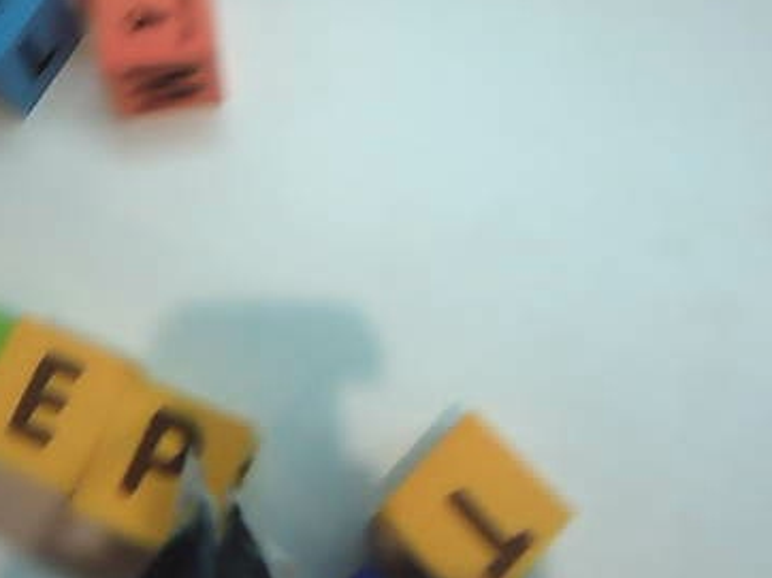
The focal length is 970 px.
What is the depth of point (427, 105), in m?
0.456
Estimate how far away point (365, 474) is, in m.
0.396
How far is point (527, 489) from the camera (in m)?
0.346
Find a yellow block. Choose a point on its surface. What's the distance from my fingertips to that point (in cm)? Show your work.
Where the fingertips would meet: at (216, 527), depth ≈ 9.6 cm
Yellow block: at (472, 515), depth ≈ 34.3 cm
Forward = object depth - fingertip depth = 34.3 - 9.6 = 24.7 cm
Right of the fingertips ≈ 6.7 cm
Down from the fingertips ≈ 9.1 cm
Straight-line distance = √(forward² + right² + down²) = √(24.7² + 6.7² + 9.1²) = 27.2 cm
